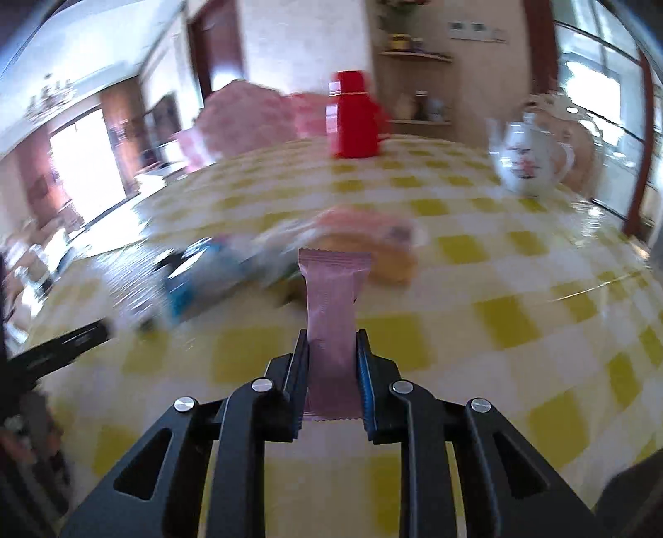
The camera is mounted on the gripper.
the point at (261, 263) to the long pink snack packet near (334, 298) straight line (millimetres) = 143
the point at (126, 273) observed depth (millimetres) = 304
depth of the long pink snack packet near (334, 298) (millimetres) = 117
the point at (250, 344) → the point at (412, 104) length (millimetres) = 1299
